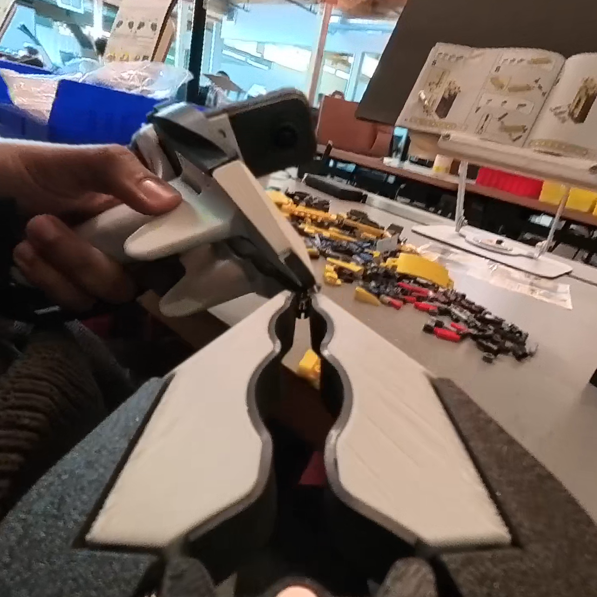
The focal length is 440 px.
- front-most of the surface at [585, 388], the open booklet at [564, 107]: The surface at [585, 388].
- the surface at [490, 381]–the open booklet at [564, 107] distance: 46.5 centimeters.
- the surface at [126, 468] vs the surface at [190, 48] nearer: The surface at [126, 468].
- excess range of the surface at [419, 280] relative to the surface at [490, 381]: 16.0 centimeters.
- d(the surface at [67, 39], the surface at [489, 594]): 617.6 centimeters.
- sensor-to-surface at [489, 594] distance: 5.4 centimeters.
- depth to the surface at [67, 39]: 499.7 centimeters.
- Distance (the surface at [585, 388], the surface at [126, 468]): 30.8 centimeters.
